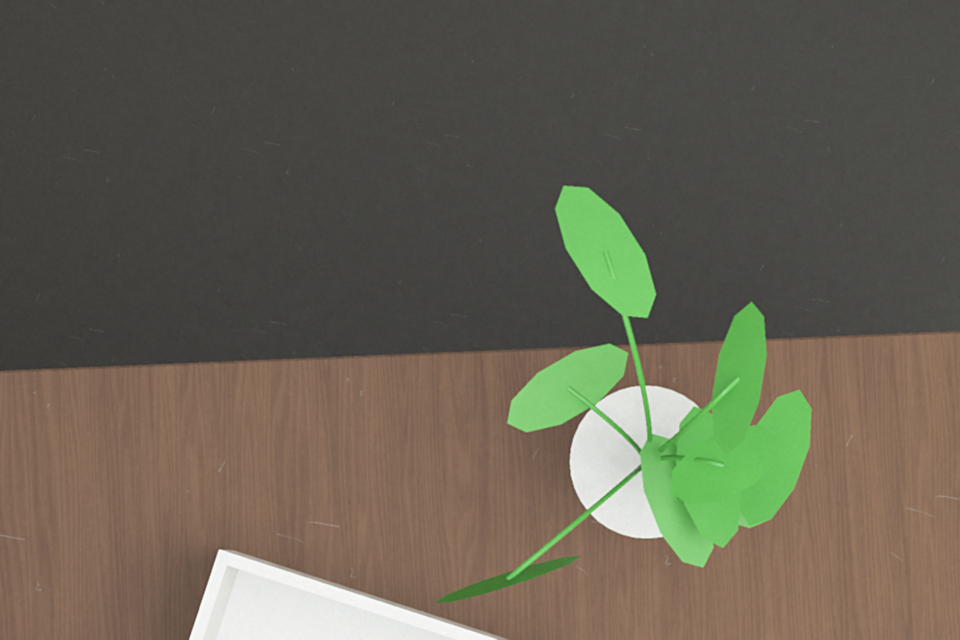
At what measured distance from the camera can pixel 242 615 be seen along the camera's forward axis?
2.267 m

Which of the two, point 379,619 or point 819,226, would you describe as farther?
point 819,226

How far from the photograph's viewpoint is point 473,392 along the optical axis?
2285 mm

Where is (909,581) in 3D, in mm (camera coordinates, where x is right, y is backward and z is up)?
(353, -2270, -215)

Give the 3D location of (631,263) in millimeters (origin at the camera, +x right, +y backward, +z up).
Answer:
(105, -1907, 39)

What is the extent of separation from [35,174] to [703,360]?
1.020m

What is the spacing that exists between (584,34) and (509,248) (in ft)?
0.824

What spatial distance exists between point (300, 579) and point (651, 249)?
96.6cm

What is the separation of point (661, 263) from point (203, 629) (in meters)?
1.007

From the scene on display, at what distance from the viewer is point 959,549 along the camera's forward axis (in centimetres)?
227.2

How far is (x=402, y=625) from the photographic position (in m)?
2.266

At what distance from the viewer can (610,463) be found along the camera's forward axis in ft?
7.126

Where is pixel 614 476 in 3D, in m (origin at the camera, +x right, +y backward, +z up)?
(0.106, -2.171, -0.123)

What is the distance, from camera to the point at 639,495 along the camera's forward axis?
2170 millimetres

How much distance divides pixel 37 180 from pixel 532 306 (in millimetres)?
560

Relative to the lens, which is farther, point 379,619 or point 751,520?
point 379,619

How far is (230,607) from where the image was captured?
2.268 meters

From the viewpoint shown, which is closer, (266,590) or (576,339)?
(266,590)

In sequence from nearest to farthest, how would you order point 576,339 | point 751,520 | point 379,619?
point 751,520, point 379,619, point 576,339

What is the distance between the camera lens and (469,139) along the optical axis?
303.0 centimetres

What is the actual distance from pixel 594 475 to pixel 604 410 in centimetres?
5.2

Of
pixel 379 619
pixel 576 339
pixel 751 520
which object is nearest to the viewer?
pixel 751 520

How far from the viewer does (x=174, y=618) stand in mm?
2270
